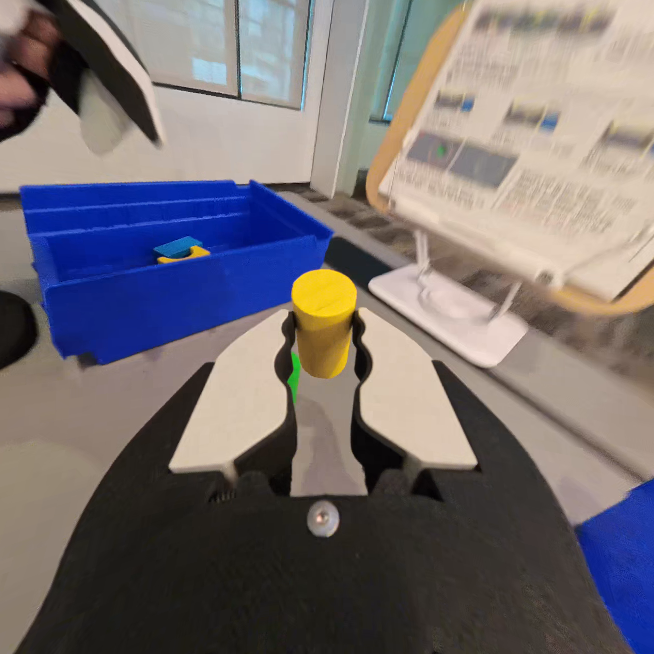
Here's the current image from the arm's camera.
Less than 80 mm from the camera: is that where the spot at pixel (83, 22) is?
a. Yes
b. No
b
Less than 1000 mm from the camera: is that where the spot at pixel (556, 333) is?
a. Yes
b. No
b
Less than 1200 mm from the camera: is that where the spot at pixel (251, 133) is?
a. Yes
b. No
b
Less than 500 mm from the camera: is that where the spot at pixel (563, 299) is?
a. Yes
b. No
a
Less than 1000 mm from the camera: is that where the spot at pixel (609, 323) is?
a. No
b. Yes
a
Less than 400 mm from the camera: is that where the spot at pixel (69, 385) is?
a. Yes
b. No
a
